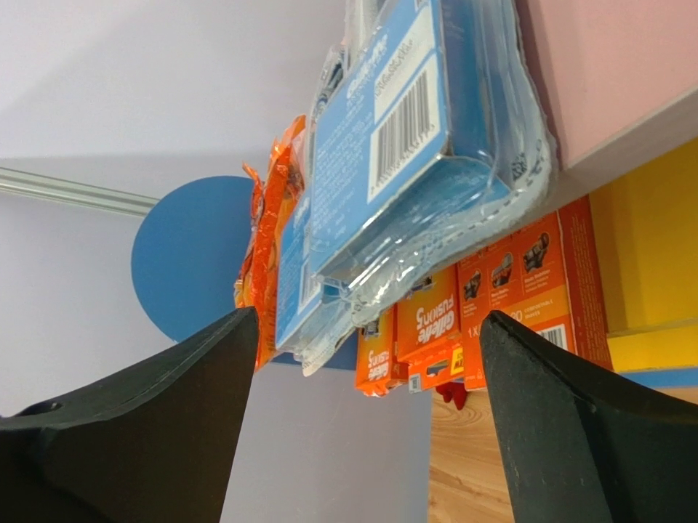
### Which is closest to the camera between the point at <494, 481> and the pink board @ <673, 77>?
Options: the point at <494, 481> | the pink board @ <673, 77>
the pink board @ <673, 77>

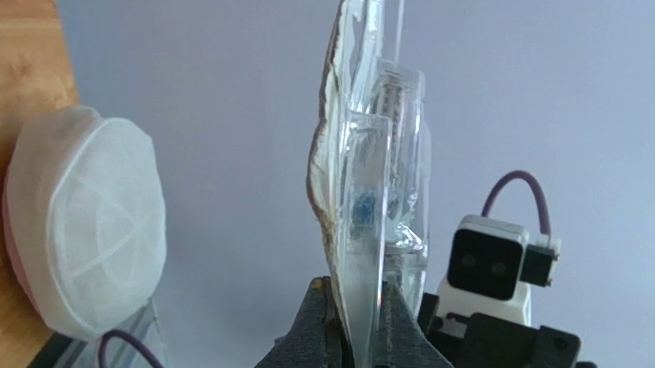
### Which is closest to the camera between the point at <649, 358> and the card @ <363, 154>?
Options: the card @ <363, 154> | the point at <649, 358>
the card @ <363, 154>

